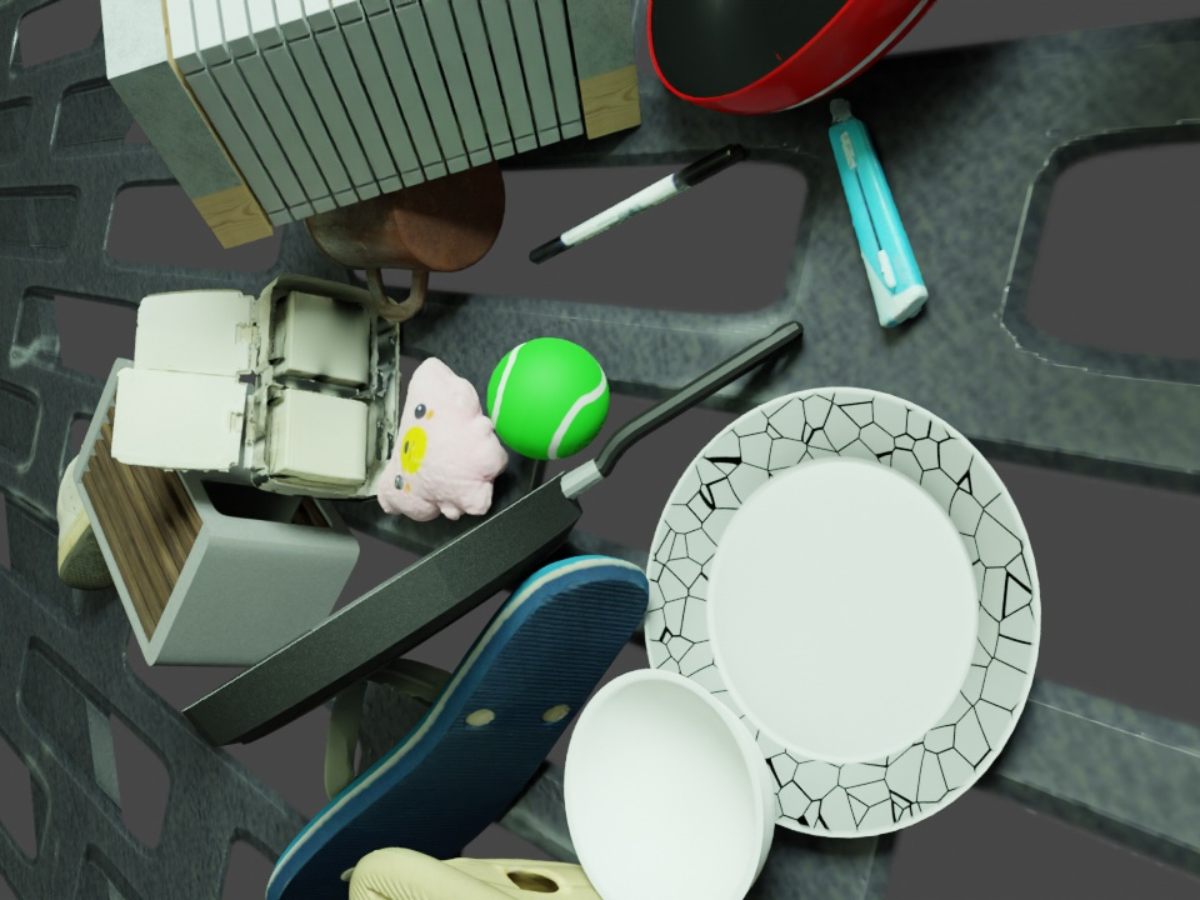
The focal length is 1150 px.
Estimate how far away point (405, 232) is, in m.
0.682
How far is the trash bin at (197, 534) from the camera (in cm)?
85.2
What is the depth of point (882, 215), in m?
0.499
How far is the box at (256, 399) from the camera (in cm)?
75.2
